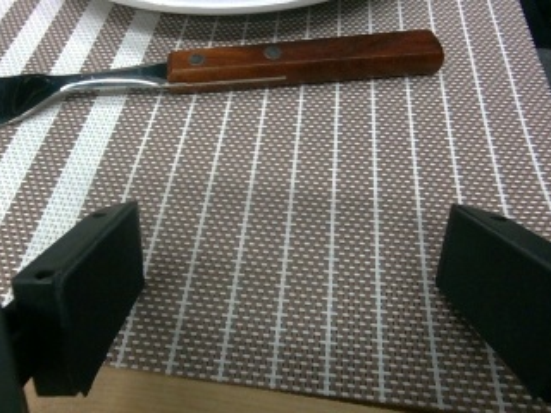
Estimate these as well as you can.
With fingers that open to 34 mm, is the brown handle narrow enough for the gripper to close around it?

yes

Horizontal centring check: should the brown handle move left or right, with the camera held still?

left

